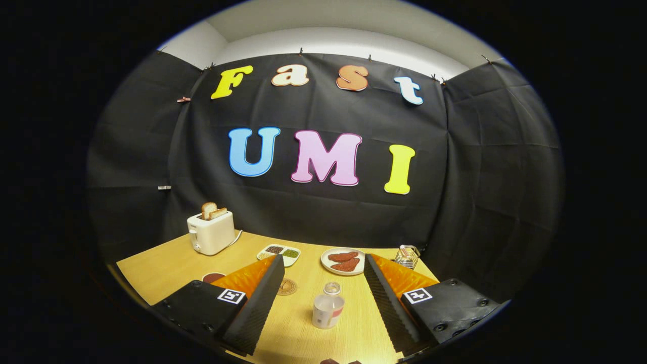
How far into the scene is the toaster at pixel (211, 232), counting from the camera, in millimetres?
That's 486 mm.

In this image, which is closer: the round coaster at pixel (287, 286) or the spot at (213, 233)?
Going with the round coaster at pixel (287, 286).

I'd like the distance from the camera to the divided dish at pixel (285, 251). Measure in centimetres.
63.9 cm or so.

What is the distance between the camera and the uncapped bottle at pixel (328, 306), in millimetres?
About 237 mm from the camera.

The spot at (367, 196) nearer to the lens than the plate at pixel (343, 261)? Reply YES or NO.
NO

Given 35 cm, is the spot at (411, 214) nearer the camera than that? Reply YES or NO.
NO

